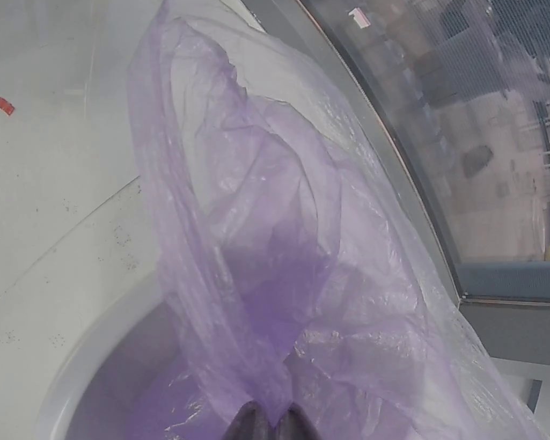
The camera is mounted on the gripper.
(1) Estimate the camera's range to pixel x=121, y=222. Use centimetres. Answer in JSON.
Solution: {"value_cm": 29}
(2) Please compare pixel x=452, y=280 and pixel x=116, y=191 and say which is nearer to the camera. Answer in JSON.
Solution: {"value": "pixel x=116, y=191"}
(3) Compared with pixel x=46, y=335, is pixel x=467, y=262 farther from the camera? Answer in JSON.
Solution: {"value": true}
